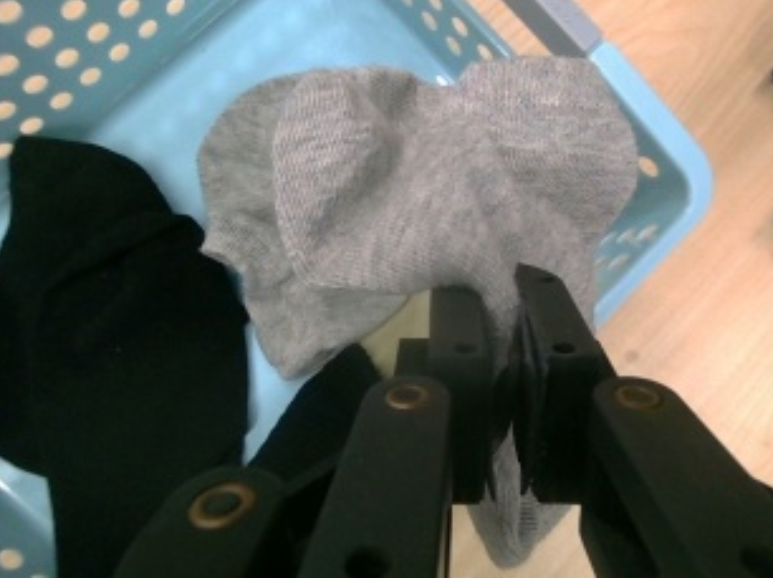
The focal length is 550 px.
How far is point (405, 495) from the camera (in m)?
0.055
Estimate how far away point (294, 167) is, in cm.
9.8
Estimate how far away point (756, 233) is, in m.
0.274
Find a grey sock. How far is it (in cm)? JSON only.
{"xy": [435, 185], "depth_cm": 10.6}
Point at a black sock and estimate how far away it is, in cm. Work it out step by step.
Location: (82, 339)
Opposite edges: (0, 455), (195, 223)
Span in pixels = sqrt((195 - 0)^2 + (455 - 223)^2) = 303 px
Actual span ≈ 12.0 cm
Distance from the camera = focal length * actual span / span in pixels = 550 * 12.0 / 303 = 21.8 cm
